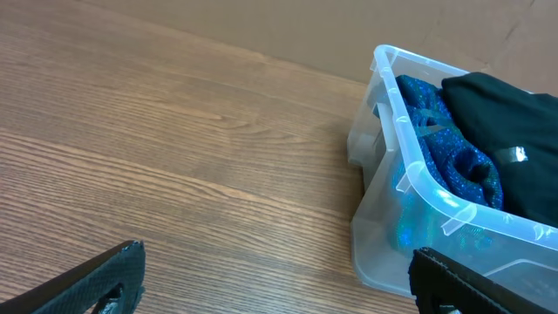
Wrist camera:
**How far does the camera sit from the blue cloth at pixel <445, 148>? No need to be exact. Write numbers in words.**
two hundred twenty-five millimetres

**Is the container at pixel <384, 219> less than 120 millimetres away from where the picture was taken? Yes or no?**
no

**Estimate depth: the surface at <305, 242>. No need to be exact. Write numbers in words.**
two hundred seventy-seven millimetres

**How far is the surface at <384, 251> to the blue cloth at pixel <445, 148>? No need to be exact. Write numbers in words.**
ninety-five millimetres

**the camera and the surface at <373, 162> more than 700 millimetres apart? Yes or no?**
no

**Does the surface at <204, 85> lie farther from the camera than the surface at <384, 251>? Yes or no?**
yes

